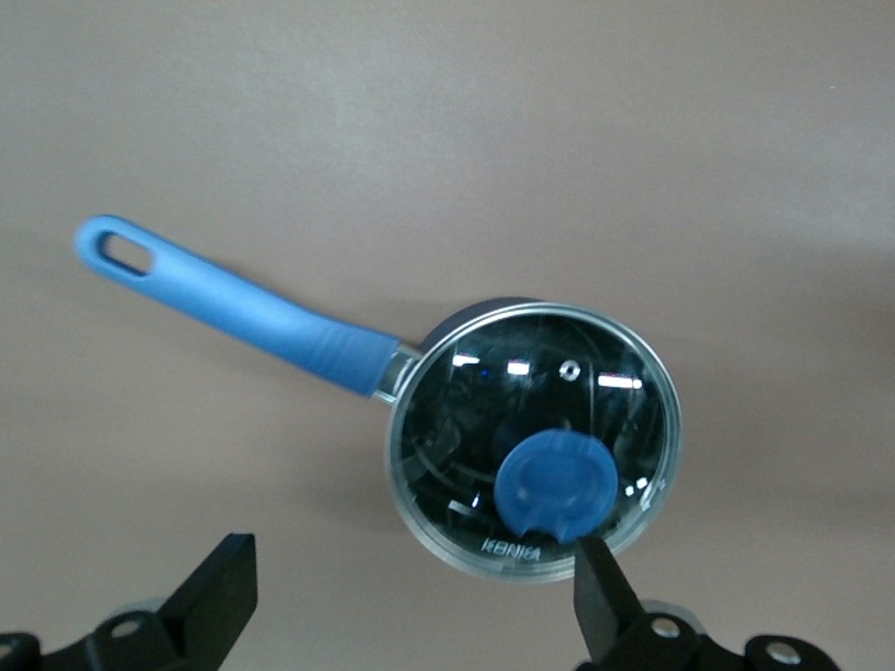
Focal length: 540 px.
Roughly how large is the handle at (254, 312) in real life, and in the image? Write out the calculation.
Physical size ~ 16.2 cm
Endpoints: (77, 235), (385, 369)
Size in pixels = sqrt((385 - 77)**2 + (369 - 235)**2) = 336 px
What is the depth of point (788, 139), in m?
0.372
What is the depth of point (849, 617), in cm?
45.7
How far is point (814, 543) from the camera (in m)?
0.439
